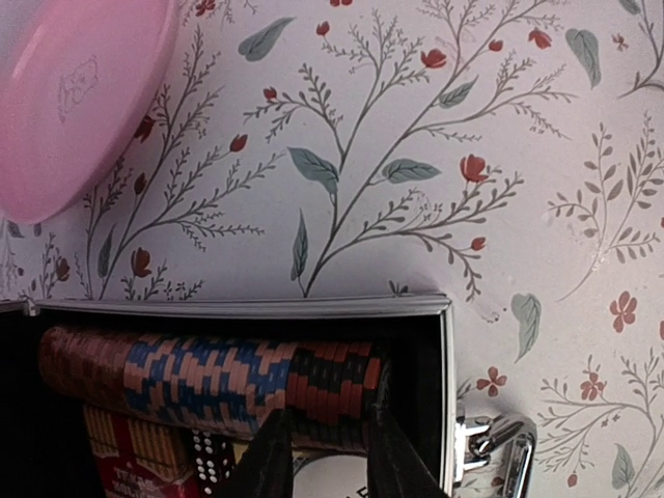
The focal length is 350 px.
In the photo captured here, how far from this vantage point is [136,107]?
14.4cm

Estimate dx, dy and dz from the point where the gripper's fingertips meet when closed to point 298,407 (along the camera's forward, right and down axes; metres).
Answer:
(0.006, -0.009, -0.002)

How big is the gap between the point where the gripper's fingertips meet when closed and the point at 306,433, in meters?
0.012

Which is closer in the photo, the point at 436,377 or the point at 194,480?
the point at 436,377

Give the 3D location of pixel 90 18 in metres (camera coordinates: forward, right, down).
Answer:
(0.183, -0.175, -0.166)

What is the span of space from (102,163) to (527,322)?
8.08 inches

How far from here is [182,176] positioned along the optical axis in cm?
16.3

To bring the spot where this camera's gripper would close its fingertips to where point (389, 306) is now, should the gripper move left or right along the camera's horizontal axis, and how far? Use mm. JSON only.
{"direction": "right", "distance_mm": 19}

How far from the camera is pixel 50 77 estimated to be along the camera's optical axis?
190mm

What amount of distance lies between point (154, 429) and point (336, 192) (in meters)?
0.135

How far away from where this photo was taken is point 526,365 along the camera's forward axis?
125 millimetres

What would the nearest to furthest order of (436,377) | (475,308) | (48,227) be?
(436,377) < (475,308) < (48,227)

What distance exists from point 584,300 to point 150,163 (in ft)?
0.709

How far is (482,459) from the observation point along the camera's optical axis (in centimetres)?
10.2

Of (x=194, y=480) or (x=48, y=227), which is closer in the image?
(x=194, y=480)

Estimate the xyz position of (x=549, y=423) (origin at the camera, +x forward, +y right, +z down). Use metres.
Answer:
(0.120, 0.096, 0.078)

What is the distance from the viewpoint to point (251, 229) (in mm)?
153

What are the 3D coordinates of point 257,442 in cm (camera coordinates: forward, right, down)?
(7.3, -1.6, 4.6)

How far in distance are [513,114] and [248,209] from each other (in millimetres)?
123

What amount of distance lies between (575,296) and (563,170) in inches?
2.07

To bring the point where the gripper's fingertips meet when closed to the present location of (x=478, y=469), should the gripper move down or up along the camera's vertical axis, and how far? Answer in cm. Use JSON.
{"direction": "down", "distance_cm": 4.8}

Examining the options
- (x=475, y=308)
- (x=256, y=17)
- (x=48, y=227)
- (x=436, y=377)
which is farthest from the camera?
(x=48, y=227)

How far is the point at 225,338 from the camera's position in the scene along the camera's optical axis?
12.3 cm

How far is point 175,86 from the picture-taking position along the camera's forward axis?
167 mm

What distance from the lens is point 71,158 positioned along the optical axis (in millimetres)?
178

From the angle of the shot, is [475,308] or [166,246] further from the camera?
[166,246]

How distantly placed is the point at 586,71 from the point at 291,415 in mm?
189
